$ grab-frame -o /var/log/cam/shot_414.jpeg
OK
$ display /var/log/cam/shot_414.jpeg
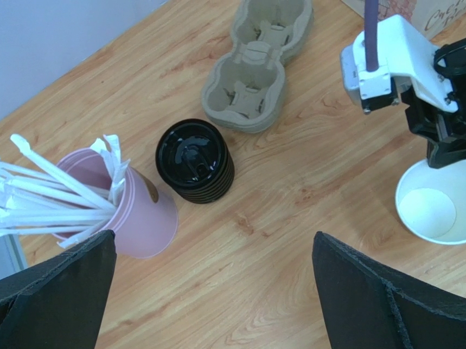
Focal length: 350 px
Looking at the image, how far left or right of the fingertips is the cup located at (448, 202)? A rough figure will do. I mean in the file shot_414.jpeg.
Right by 27cm.

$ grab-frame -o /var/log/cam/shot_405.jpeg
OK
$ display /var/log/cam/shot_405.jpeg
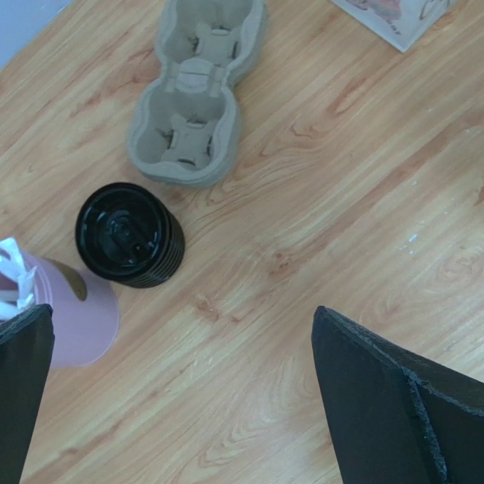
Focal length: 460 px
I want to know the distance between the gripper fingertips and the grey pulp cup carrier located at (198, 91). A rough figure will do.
35cm.

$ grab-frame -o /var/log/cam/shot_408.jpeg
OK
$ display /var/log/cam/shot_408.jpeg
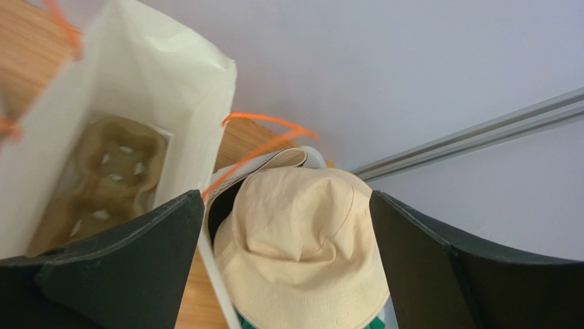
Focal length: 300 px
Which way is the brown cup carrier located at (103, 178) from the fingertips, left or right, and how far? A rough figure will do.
Left by 25cm.

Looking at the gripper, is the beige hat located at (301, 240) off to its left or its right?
Right.

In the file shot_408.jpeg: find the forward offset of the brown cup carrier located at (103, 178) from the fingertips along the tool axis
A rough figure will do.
15cm.

